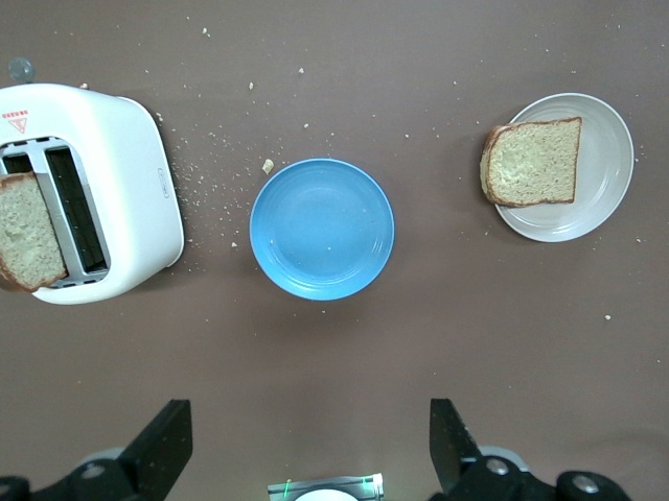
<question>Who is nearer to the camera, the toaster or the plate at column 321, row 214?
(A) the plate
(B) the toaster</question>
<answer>B</answer>
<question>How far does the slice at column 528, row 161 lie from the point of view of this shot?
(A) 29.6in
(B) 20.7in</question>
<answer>B</answer>
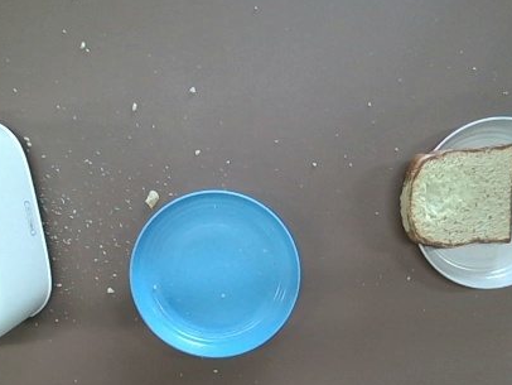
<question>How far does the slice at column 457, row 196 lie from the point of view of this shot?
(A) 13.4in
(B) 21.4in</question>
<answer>B</answer>
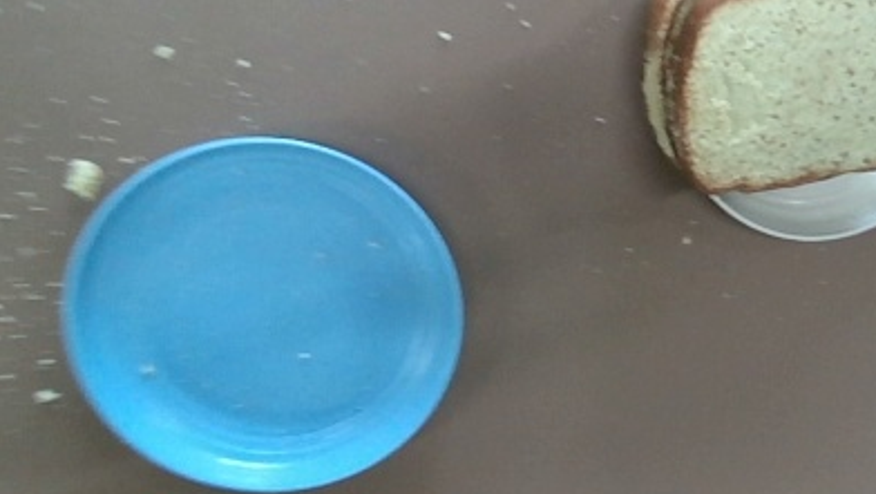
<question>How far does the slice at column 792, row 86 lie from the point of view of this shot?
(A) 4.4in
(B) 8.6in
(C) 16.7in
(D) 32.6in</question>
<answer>C</answer>
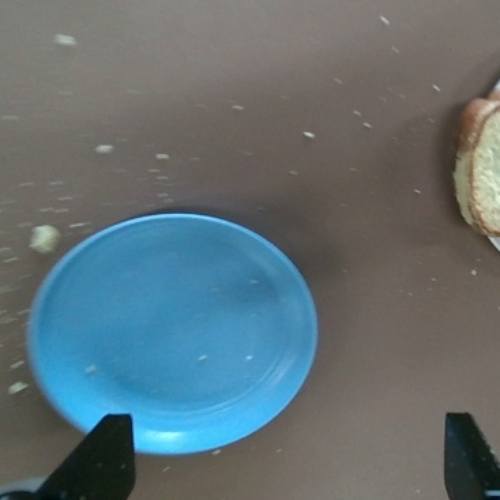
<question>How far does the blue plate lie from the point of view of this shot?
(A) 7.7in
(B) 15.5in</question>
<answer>B</answer>
